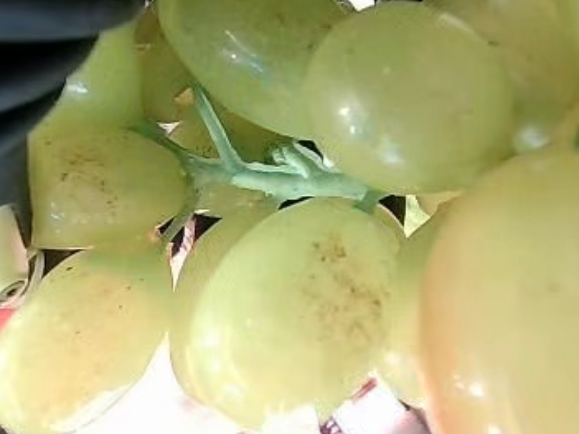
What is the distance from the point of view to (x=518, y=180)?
0.068 metres

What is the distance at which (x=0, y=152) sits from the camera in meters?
0.062

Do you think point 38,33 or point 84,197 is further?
point 84,197

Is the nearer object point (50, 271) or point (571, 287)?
point (571, 287)

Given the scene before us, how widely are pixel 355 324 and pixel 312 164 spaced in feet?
0.090

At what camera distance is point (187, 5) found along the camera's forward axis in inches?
2.96

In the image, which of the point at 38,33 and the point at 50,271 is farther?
the point at 50,271

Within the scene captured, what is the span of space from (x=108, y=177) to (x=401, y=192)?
0.153 feet

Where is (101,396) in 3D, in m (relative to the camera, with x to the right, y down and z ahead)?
(-0.032, 0.031, 0.087)

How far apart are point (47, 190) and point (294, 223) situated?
39 mm

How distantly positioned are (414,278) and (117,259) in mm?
48

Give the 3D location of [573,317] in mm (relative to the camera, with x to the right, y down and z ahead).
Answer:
(32, 12, 61)

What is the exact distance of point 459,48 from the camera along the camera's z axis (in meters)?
0.070

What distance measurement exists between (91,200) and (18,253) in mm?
13

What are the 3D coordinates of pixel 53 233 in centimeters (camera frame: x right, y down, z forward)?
(-3.8, 0.3, 8.2)

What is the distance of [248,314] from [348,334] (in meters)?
0.015

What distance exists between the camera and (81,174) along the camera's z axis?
0.270 feet

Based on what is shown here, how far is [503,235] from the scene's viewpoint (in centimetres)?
6.4

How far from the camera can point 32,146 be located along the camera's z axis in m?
0.080

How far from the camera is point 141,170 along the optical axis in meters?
0.087

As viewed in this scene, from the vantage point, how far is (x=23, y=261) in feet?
0.263
